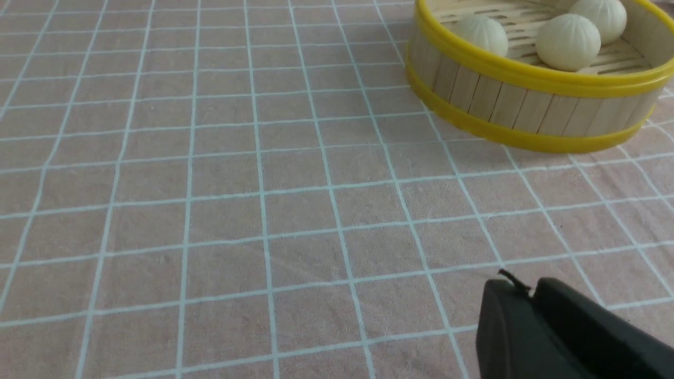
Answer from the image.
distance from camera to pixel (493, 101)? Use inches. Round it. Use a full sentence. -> The estimated depth of pixel (493, 101) from the camera is 14 in.
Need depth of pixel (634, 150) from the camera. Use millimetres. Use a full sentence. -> The estimated depth of pixel (634, 150) from the camera is 392 mm.
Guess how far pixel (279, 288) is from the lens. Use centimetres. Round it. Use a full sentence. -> Pixel (279, 288) lies at roughly 28 cm from the camera.
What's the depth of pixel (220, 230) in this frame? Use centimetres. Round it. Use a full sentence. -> The camera sees pixel (220, 230) at a depth of 31 cm.
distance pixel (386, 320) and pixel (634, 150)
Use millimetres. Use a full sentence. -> The direct distance between pixel (386, 320) and pixel (634, 150) works out to 270 mm.
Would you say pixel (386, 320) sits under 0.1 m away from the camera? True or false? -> false
